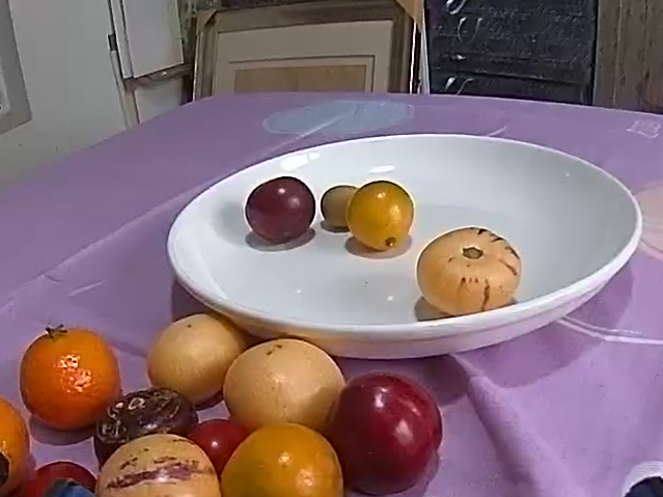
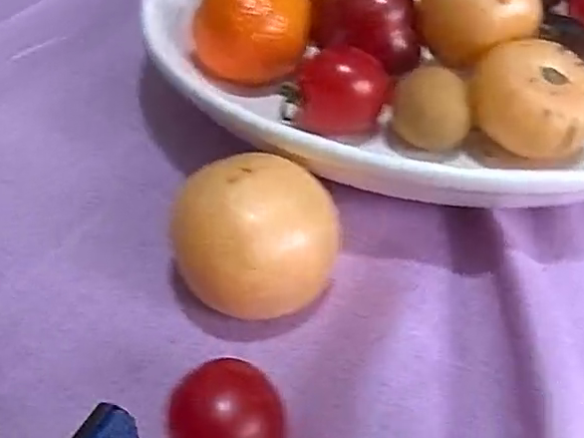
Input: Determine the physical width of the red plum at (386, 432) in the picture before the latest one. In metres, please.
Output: 0.037 m
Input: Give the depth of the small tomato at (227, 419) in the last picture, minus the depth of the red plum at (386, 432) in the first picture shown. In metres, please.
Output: -0.079 m
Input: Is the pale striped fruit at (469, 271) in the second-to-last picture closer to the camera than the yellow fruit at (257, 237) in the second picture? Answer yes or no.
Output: no
